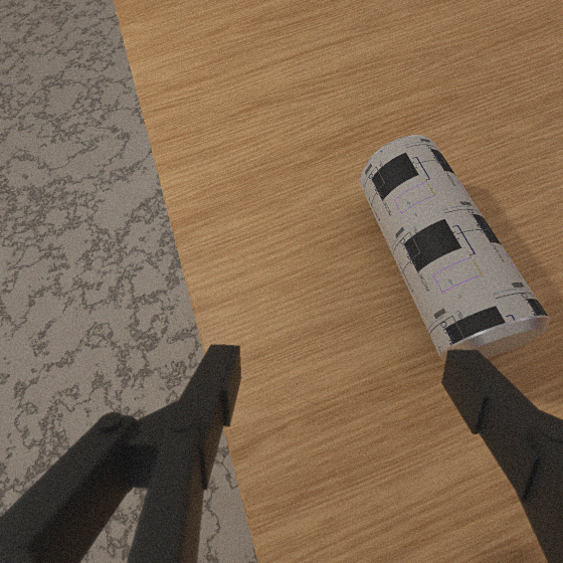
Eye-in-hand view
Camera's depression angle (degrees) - 62 degrees
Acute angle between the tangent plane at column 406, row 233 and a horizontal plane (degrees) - 55 degrees
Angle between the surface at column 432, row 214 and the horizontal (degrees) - 18 degrees
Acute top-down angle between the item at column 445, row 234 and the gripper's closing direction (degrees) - 75 degrees
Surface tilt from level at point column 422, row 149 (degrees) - 14 degrees
